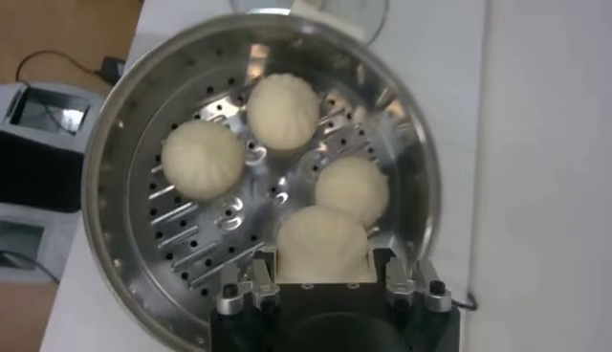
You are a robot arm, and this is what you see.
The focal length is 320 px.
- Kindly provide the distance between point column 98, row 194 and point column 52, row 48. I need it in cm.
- 131.7 centimetres
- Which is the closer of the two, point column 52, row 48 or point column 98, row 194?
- Point column 98, row 194
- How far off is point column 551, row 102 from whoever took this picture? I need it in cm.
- 44.7 centimetres
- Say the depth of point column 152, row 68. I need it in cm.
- 26.2 centimetres
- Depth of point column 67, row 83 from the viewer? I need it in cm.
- 114.8 centimetres
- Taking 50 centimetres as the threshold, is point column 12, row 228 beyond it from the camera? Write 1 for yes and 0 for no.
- 1
